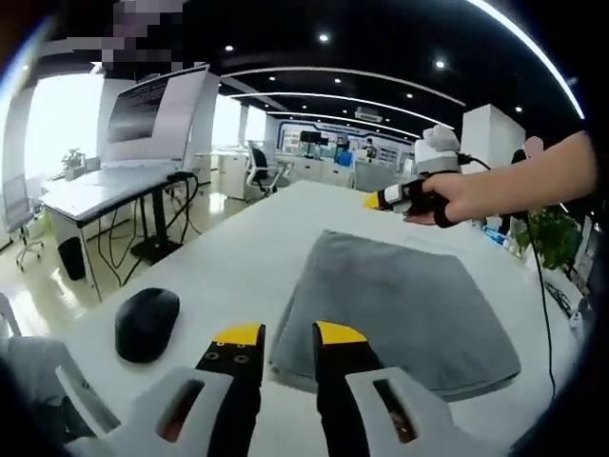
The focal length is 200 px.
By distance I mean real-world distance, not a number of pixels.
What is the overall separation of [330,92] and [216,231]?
18.054ft

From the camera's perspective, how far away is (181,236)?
1.859 meters

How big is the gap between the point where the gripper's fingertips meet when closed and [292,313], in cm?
10.7

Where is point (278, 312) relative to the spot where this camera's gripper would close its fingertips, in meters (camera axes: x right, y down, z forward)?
(-0.021, 0.045, 0.099)

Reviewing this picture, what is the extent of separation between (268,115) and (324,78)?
2244mm

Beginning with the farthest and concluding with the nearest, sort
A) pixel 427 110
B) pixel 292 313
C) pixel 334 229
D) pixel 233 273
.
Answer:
pixel 427 110 > pixel 334 229 > pixel 233 273 > pixel 292 313

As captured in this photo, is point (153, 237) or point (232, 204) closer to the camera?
point (153, 237)

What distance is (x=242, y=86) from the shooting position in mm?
4427

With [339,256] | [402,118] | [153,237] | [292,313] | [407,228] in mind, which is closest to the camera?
[292,313]

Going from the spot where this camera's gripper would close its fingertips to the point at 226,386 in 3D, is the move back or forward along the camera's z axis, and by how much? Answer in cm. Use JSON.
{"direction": "back", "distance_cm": 7.3}

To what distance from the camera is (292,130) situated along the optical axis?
558.9cm

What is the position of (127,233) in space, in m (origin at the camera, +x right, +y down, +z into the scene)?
(-2.040, 0.025, 1.765)

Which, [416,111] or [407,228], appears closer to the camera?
[407,228]

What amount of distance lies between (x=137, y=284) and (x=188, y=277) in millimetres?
83

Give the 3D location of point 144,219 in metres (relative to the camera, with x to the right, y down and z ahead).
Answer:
(-1.253, -0.099, 1.292)

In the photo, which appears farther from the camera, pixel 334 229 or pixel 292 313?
pixel 334 229

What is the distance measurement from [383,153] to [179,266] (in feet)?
20.748

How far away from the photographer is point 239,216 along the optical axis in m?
0.488

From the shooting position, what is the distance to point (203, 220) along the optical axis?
233.9cm

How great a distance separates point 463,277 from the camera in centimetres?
32.6

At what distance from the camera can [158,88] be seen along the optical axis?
0.305 metres

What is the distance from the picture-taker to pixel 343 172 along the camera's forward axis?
259.4 cm

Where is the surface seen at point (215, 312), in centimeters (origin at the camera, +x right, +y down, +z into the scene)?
(-9.5, 9.3, 20.6)

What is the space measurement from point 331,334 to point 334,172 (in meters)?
2.735

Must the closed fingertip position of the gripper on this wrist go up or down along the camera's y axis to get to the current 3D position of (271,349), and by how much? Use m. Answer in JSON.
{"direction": "down", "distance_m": 0.066}

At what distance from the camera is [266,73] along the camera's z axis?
3.670 meters

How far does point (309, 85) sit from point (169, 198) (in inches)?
165.33
